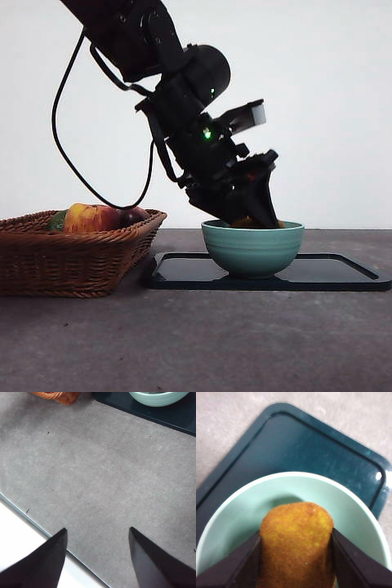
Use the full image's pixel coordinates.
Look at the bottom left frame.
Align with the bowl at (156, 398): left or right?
My answer: right.
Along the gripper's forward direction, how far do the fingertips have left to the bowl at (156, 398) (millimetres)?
176 millimetres or so.
